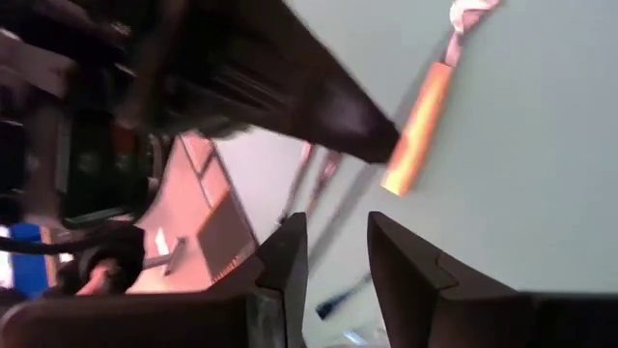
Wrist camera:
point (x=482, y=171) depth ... 226 mm.
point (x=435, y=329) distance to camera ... 61 mm.
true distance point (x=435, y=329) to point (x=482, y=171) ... 197 mm.
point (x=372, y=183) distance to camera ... 299 mm.
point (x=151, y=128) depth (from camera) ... 90 mm.
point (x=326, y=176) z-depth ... 341 mm.
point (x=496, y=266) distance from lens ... 226 mm.
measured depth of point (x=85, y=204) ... 110 mm.
